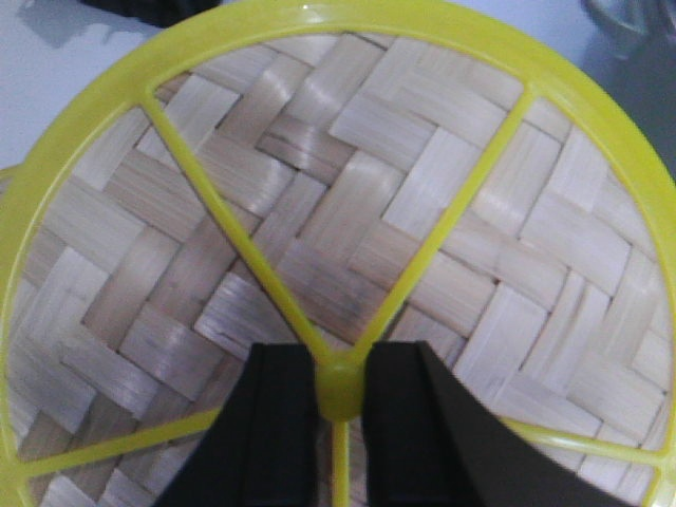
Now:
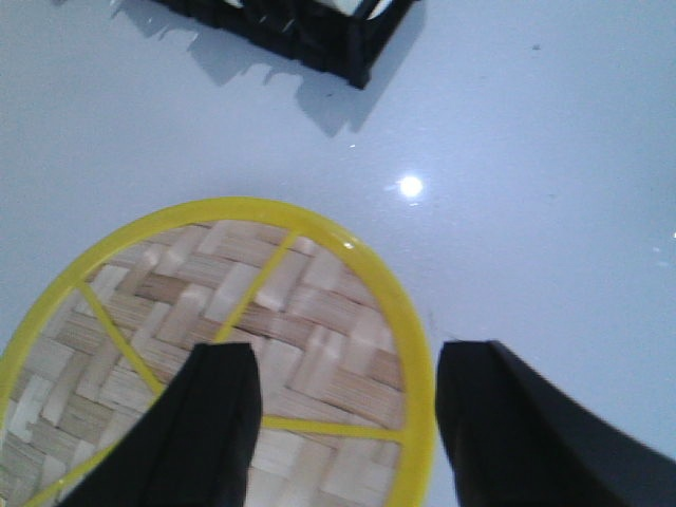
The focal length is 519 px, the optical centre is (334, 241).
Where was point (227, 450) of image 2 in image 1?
on the gripper
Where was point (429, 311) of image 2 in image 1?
hidden
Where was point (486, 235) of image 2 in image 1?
hidden
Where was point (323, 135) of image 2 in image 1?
hidden
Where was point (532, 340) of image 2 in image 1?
hidden
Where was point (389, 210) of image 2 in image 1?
hidden
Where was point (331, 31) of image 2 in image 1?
out of view
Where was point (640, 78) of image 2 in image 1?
hidden
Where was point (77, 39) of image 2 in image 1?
out of view
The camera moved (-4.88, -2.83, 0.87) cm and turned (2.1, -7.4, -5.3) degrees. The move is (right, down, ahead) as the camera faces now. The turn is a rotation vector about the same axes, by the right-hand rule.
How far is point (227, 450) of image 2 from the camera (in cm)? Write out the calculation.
In image 1: it moves with the camera, so can't triangulate
Depth by eye ≈ 8.0 cm
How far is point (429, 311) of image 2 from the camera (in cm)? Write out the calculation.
In image 1: hidden, so can't triangulate
Depth by eye ≈ 37.9 cm
